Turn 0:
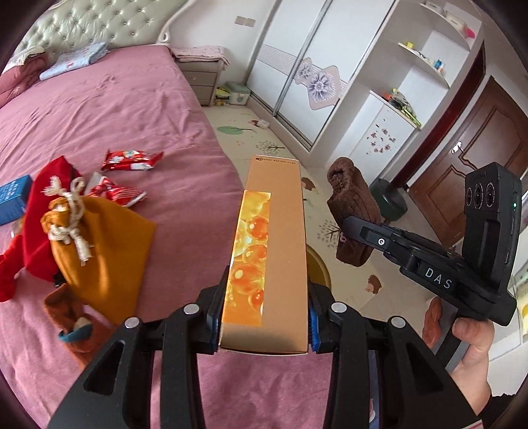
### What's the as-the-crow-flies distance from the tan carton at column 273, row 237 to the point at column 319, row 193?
126 centimetres

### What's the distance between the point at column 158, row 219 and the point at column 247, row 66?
213 centimetres

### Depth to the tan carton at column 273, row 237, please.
10 centimetres

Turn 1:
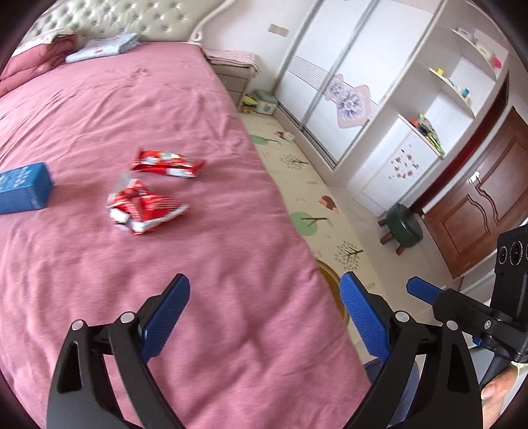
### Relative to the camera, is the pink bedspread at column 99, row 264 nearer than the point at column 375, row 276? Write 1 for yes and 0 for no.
1

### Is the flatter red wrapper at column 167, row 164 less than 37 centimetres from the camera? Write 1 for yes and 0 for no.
1

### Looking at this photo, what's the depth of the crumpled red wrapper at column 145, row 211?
19 centimetres

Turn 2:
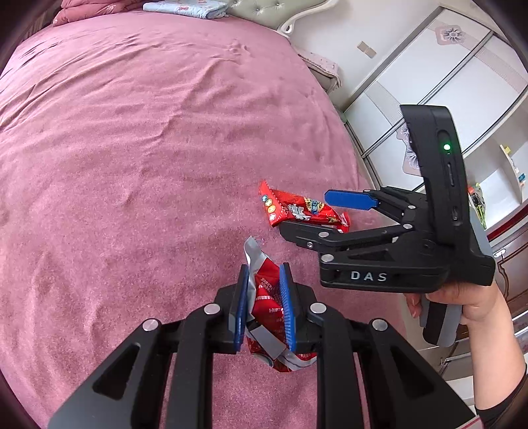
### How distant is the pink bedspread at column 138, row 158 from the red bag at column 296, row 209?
15 centimetres

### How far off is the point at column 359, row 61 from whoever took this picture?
128 centimetres

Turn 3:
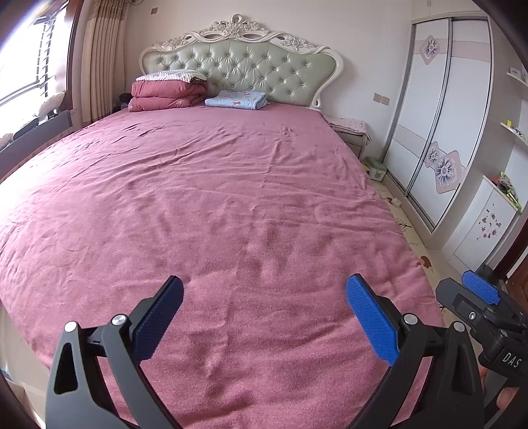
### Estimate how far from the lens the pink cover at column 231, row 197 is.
42 centimetres

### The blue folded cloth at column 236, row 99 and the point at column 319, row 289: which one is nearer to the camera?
the point at column 319, row 289

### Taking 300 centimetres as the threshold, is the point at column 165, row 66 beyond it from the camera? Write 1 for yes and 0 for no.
0

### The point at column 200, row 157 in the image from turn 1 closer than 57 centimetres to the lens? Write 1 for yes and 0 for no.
1

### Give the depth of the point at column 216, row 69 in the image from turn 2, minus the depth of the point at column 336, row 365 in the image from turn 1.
12 centimetres

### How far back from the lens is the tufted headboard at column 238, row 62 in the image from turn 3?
150 centimetres

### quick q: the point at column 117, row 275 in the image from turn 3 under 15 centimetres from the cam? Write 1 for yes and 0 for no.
0

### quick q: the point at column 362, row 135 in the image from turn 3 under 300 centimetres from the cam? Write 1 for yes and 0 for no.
1

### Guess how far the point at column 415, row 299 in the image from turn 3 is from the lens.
26 centimetres

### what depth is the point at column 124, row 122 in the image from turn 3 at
100 centimetres

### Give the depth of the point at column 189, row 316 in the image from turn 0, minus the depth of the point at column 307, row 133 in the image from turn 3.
-90 centimetres

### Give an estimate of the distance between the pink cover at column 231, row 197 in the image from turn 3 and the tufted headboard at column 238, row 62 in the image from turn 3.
183 centimetres

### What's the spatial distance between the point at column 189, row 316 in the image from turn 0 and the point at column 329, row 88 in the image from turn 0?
145 centimetres

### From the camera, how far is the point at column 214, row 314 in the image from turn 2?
8 centimetres

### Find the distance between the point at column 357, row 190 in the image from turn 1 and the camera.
143 centimetres

